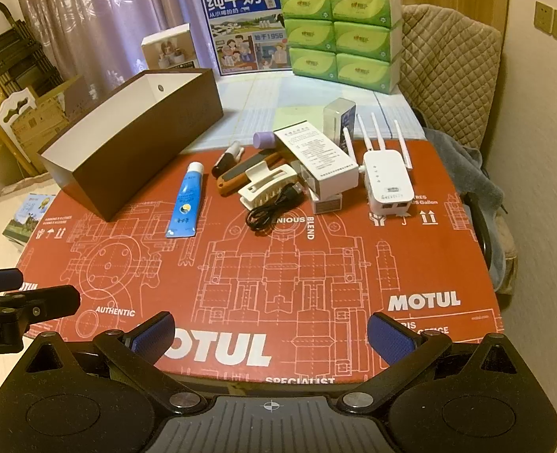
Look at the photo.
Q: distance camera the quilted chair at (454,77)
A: The camera sees the quilted chair at (454,77) at a depth of 70.1 centimeters.
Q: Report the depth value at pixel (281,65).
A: The camera sees pixel (281,65) at a depth of 73.1 centimeters.
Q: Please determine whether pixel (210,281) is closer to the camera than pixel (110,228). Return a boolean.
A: True
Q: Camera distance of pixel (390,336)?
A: Pixel (390,336) sits 10.5 centimeters from the camera.
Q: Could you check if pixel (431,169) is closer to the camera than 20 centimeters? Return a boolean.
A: False
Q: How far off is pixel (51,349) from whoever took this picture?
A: Pixel (51,349) lies at roughly 6.4 centimeters from the camera.
